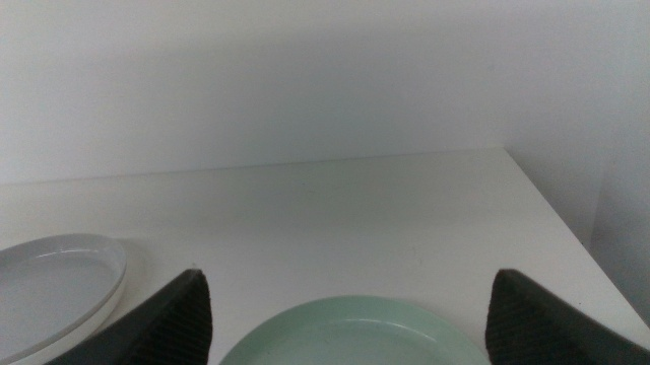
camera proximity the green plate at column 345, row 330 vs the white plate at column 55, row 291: The green plate
